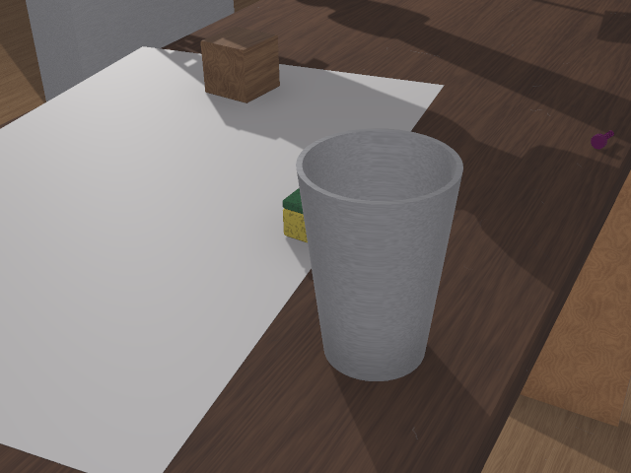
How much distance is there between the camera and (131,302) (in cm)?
49.5

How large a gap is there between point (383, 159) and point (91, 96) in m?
0.433

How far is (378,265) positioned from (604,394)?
1253mm

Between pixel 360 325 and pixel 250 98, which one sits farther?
pixel 250 98

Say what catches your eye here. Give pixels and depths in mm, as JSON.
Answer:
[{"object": "bolt", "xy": [600, 140], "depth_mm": 655}, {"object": "cup", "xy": [377, 243], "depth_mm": 375}]

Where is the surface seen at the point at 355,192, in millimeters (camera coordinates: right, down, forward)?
(22, -24, 440)

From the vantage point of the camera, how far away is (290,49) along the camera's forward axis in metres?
0.878

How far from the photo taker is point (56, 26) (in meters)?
2.641

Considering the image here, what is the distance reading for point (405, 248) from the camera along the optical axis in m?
0.378

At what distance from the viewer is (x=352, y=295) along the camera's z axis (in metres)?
0.398

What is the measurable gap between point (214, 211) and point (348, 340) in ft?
0.667

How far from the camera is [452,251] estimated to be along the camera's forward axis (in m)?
0.537

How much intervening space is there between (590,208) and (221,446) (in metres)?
0.328

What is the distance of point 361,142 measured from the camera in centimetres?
42.9

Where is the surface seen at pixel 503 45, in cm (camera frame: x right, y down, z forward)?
(20.1, -20.4, 87.6)

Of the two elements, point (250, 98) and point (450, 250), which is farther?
point (250, 98)

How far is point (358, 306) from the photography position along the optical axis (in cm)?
40.1

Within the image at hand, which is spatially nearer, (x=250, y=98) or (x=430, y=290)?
(x=430, y=290)
